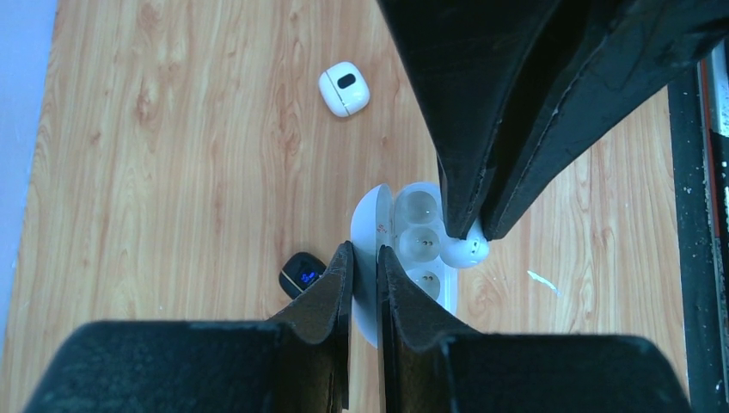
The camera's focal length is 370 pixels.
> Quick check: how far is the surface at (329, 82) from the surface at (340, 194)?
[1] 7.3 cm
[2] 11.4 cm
2
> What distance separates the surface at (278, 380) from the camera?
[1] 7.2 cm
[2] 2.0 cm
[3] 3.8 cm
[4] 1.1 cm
3
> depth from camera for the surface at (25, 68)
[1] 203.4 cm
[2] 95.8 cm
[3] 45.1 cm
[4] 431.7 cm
3
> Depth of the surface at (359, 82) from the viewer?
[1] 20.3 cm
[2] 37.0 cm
2
